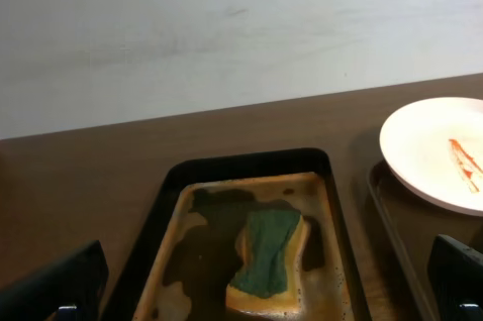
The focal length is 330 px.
The top plate at [474, 154], left or right of the fingertips, and how much? In cm, please. Tell me briefly.
Close to 24 cm right.

Is the top plate at [474, 154] still farther away than 13 cm along the line the tool tip is pointing?
Yes.

